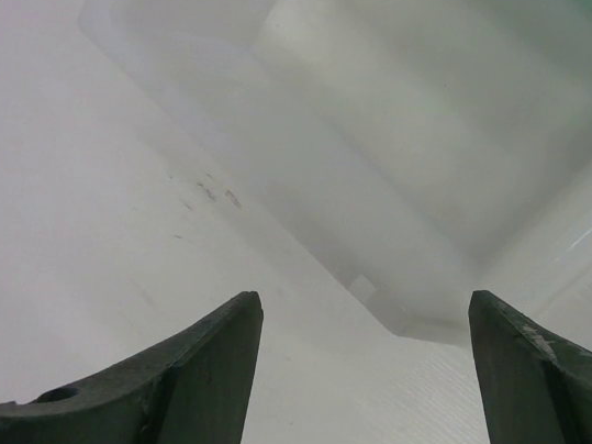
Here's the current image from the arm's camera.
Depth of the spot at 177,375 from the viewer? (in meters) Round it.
About 0.09m.
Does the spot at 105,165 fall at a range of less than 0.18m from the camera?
No.
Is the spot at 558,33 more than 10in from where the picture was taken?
No.
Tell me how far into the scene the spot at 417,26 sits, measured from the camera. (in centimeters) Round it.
About 19cm.
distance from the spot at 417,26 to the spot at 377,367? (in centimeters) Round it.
About 16cm.
